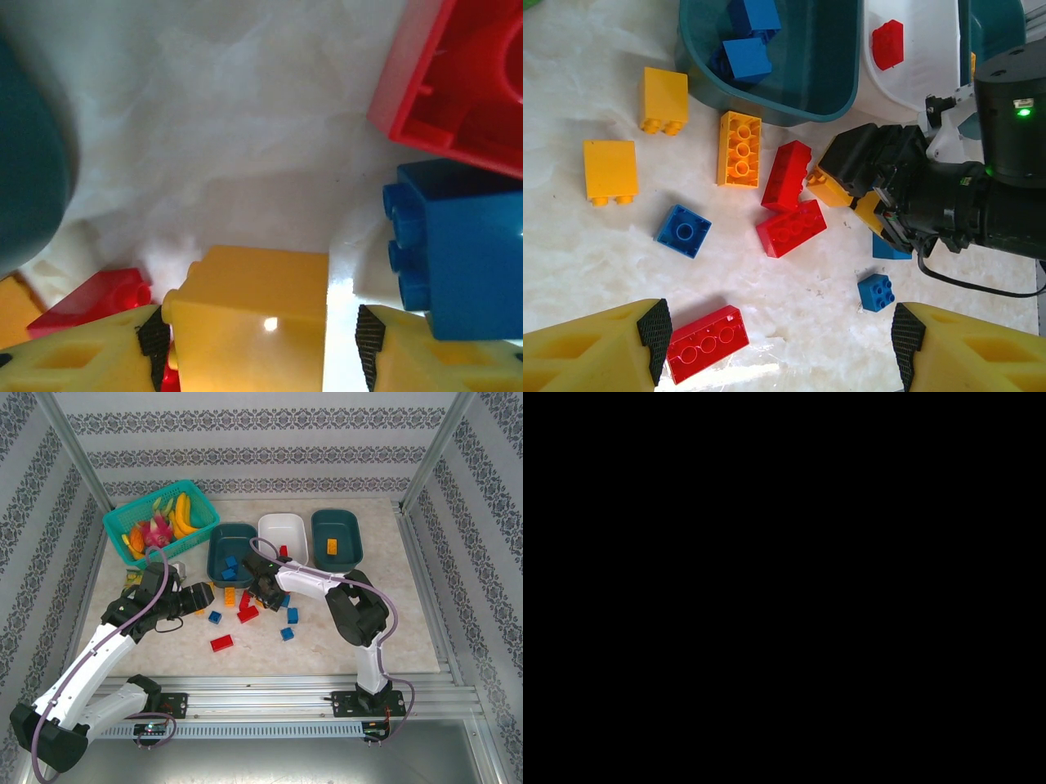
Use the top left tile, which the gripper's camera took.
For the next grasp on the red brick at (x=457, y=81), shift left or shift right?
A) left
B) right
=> B
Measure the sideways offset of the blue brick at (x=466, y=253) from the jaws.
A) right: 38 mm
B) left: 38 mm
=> A
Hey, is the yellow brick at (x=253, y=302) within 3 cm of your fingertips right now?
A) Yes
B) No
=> A
